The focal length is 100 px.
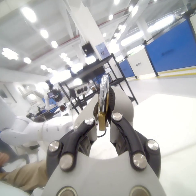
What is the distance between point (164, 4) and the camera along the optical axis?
4.513m

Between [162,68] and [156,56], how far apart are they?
39.3 centimetres

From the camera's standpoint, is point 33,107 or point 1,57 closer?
point 1,57

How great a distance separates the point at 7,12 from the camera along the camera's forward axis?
2.643m

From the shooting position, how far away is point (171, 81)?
206.4 cm

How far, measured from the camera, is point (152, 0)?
4.272 metres

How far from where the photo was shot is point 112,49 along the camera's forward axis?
610.8 cm

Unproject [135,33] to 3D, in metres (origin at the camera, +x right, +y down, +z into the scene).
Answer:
(2.321, -4.072, 5.717)

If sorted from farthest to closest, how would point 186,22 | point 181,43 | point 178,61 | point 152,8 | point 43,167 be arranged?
point 152,8, point 178,61, point 181,43, point 186,22, point 43,167

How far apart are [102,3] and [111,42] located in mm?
2320

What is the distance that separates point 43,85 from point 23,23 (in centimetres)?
372.9

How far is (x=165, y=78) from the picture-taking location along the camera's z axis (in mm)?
2414

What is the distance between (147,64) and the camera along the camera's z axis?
3.026 meters

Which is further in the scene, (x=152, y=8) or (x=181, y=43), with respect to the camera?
(x=152, y=8)

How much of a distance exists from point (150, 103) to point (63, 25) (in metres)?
5.266

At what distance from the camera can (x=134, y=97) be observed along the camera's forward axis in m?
1.293

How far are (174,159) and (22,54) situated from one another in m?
6.317

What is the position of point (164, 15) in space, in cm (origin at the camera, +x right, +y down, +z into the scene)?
(376.4, -473.3, 481.8)

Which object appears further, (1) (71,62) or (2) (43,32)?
(1) (71,62)

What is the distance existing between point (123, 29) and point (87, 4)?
2733mm

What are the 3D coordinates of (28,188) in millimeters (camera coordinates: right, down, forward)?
(-497, 644, 673)

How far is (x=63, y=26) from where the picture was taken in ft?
14.176

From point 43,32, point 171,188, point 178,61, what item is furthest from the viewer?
point 43,32
